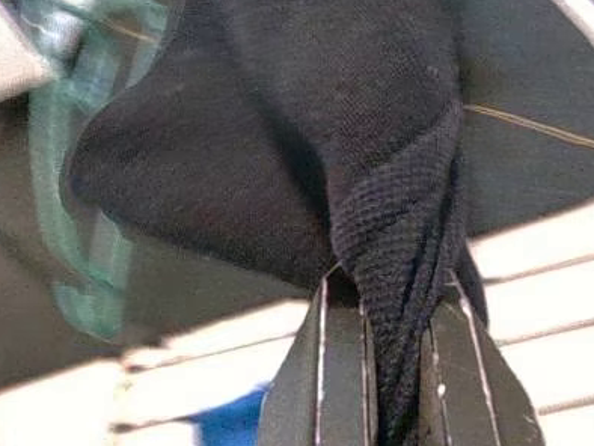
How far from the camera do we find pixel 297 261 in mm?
106

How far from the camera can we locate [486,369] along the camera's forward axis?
0.237ft

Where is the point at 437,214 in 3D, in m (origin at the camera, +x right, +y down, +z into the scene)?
(0.019, -0.001, 0.083)

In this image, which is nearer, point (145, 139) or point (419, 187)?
point (419, 187)

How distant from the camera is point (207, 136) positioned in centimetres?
12.2

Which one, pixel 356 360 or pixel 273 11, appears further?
pixel 273 11

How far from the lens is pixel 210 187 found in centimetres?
11.8

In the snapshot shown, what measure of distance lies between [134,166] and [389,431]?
7.8 cm

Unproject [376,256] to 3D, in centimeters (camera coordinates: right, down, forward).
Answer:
(1.1, 0.4, 8.1)

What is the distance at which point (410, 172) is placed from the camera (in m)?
0.085

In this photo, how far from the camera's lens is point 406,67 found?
0.095 metres

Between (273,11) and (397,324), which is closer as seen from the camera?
(397,324)

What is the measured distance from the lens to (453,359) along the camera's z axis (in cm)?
7.3

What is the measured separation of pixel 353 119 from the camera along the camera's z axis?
9.3cm

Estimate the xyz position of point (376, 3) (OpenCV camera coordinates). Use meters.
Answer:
(0.014, -0.038, 0.105)

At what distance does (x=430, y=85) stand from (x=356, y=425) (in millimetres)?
52

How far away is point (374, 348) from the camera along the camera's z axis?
0.253ft

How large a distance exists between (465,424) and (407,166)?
0.036 m

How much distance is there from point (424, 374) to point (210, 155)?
65 mm
